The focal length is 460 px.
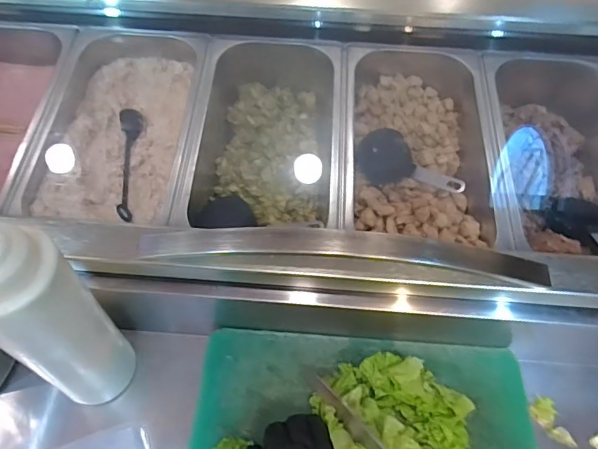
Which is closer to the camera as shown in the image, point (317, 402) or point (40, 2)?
point (317, 402)

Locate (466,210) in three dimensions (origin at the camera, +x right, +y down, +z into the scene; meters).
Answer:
(0.200, -0.016, 0.547)

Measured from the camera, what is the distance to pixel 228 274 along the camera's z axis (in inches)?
19.21

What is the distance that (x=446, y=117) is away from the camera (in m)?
0.60

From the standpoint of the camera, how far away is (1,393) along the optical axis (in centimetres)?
47.5

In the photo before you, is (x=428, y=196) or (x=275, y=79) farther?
(x=275, y=79)

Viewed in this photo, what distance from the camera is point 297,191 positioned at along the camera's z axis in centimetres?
57.7

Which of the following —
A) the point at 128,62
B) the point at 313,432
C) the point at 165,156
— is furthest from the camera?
the point at 128,62

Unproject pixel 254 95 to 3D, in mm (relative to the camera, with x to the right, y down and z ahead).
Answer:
(-61, -177, 628)

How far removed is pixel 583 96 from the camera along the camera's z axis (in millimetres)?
620

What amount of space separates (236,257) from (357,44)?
0.32 meters

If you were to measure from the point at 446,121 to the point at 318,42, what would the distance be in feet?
0.64

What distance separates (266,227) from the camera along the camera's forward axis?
1.650ft

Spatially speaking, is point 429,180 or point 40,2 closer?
point 429,180

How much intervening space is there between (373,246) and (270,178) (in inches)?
6.56

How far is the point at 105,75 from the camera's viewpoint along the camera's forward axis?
0.60m

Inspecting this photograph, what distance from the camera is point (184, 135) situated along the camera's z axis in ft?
1.69

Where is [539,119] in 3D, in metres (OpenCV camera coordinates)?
(0.324, -0.142, 0.623)

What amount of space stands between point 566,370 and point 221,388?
1.369 feet

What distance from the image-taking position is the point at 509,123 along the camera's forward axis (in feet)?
2.11

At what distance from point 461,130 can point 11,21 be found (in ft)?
1.98

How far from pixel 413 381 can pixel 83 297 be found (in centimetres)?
30.4

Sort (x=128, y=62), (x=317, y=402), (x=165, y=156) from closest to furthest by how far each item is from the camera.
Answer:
(x=317, y=402), (x=165, y=156), (x=128, y=62)
